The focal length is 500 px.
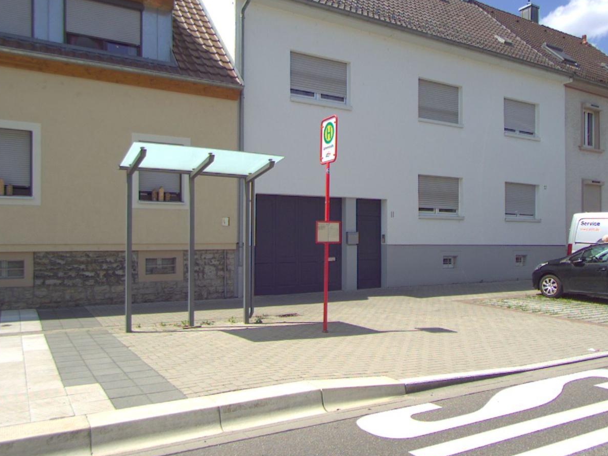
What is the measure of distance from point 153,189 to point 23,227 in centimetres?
276

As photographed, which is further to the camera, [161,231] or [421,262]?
[421,262]

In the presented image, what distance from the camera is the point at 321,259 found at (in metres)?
13.9

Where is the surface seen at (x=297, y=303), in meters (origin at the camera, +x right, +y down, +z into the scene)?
(-0.17, 1.72, 11.85)

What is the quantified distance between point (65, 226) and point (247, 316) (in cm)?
447

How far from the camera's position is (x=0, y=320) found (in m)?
9.23

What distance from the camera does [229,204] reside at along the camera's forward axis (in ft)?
40.0

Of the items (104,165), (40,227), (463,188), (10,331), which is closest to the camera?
(10,331)

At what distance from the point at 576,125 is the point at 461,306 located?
12.5 m

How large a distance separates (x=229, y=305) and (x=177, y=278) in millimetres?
1358

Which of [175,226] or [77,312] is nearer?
[77,312]

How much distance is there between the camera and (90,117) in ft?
34.8

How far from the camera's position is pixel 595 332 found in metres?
8.62

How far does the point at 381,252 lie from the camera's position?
14.9m

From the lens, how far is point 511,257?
17.7 m

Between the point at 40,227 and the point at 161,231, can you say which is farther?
the point at 161,231

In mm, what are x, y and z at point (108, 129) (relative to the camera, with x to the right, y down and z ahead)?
(-4220, -2045, 10805)

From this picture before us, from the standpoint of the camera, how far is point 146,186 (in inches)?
450

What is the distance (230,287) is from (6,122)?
230 inches

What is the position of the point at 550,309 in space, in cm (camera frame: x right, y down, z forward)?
(534, 171, 1098)

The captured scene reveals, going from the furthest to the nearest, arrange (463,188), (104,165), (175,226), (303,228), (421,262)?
(463,188), (421,262), (303,228), (175,226), (104,165)

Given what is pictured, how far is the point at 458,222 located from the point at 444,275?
5.83 ft

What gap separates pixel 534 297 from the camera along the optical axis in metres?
13.2
